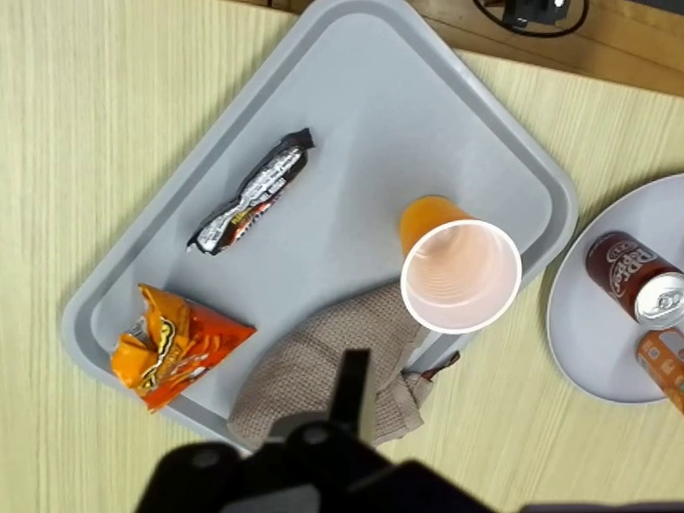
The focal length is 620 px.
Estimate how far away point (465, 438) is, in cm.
69.4
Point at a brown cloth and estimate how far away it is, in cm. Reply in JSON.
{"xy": [286, 389], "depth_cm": 56.3}
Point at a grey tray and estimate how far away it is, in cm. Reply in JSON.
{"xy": [362, 79], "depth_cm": 50.3}
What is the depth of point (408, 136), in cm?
53.0
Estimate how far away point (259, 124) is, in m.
0.50
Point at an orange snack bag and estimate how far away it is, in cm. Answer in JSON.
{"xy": [181, 340], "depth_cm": 50.1}
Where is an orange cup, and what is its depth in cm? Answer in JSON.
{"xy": [461, 263], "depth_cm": 55.2}
